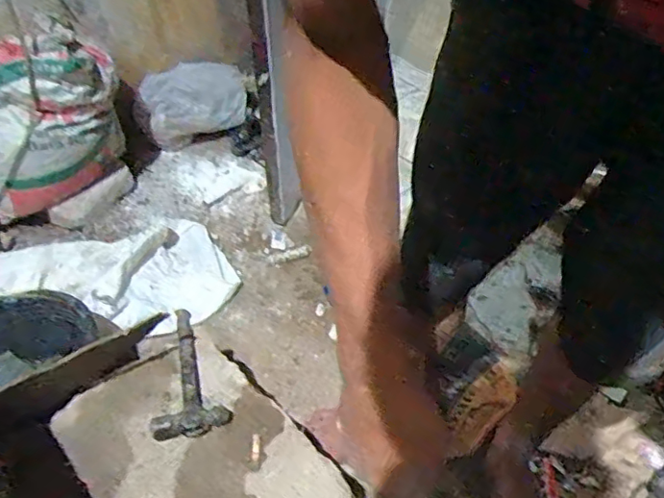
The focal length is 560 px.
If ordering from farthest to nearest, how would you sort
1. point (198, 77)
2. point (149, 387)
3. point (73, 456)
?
point (198, 77) → point (149, 387) → point (73, 456)

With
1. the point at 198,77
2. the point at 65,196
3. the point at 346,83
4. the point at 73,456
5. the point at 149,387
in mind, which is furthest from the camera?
the point at 198,77

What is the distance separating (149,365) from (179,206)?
0.661 meters

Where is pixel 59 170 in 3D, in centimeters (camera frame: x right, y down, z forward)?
(-60.5, -17.4, 127.1)

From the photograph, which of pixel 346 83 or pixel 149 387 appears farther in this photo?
pixel 149 387

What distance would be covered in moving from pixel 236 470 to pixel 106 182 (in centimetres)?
90.2

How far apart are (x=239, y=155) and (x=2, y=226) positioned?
58.3cm

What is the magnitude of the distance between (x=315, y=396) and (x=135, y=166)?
78.7 cm

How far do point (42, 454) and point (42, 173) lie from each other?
28.52 inches

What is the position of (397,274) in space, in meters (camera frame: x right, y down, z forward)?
(0.050, 0.019, 0.425)

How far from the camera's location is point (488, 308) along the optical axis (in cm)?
119.6

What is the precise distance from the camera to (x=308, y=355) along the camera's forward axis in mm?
1132

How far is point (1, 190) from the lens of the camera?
1263 millimetres

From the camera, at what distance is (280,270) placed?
50.17 inches

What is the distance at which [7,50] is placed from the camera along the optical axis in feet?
3.483

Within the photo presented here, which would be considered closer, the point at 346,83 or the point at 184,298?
the point at 346,83

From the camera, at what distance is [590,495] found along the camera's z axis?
0.956 meters

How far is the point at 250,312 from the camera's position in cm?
119.0

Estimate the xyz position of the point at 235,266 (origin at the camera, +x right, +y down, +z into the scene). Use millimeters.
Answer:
(-212, 39, 1261)

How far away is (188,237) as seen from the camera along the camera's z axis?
4.495 ft

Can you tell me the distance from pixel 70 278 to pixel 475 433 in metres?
0.885

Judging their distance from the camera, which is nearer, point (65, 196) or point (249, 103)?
point (65, 196)

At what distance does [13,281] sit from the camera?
48.74 inches
